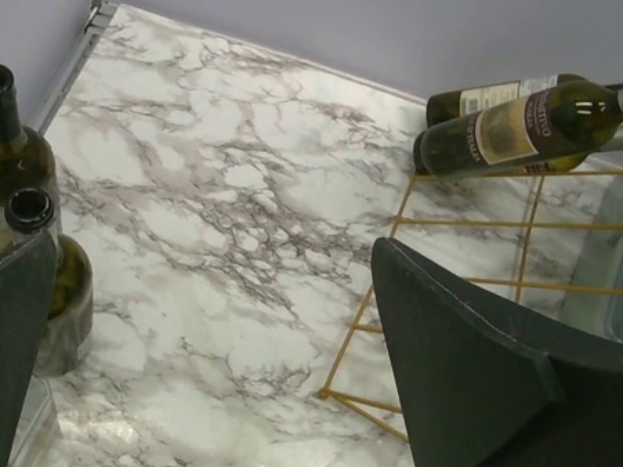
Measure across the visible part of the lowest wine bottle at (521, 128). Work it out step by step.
Real size ≈ 7.1 cm
Endpoints: (516, 99), (529, 164)
Size in pixels = √((529 - 516)² + (164 - 99)²) = 66 px
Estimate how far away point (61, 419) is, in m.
0.527
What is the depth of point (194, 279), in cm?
63.4
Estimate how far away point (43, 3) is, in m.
0.679
